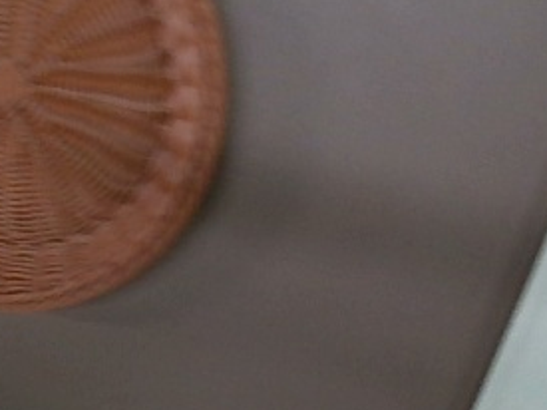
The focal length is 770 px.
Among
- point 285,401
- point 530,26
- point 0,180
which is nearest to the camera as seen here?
point 530,26

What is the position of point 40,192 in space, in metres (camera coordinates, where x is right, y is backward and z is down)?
(-0.160, -0.529, -0.008)

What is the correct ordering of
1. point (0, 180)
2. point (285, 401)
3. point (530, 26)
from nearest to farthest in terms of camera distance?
point (530, 26) < point (0, 180) < point (285, 401)

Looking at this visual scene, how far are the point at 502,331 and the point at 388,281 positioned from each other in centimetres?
8.6

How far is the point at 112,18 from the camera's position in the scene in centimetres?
50.0

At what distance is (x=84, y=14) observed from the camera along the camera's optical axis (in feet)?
1.65

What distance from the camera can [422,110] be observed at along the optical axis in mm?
510

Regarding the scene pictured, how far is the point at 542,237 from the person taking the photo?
1.708 ft

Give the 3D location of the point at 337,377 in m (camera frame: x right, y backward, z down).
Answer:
(0.046, -0.555, 0.126)

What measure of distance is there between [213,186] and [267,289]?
0.08 meters

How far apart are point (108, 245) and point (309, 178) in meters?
0.14

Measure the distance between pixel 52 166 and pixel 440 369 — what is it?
12.01 inches

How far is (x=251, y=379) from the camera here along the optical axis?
0.56 m

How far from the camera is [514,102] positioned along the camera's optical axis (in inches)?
19.85

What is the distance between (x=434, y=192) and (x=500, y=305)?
0.09 metres

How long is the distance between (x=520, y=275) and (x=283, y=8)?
234mm

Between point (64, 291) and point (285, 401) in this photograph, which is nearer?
point (64, 291)

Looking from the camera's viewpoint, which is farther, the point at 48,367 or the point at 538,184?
the point at 48,367

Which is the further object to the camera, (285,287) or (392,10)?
(285,287)

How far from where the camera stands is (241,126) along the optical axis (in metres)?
0.52

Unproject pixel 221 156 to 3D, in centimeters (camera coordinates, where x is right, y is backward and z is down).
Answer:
(-3.5, -52.5, -3.1)

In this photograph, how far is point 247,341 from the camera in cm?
55.4

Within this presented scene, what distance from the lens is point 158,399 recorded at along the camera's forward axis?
1.871ft
